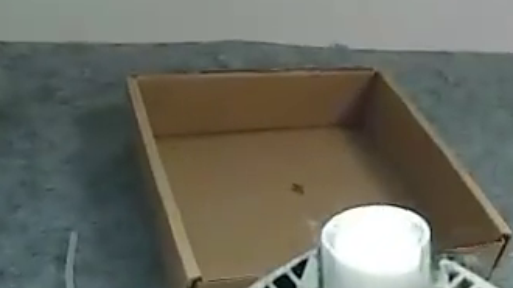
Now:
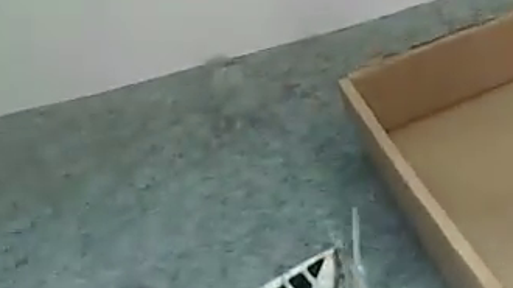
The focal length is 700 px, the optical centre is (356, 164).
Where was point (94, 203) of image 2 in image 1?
out of view
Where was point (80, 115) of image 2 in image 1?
out of view
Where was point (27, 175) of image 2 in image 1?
out of view
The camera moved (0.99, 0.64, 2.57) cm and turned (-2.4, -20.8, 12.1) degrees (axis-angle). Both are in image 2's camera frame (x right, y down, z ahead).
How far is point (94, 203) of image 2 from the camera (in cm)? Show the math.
Same point in image 1: out of view, so can't triangulate
Depth by eye ≈ 37.8 cm
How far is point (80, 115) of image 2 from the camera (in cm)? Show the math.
Same point in image 1: out of view, so can't triangulate
Depth by eye ≈ 45.1 cm
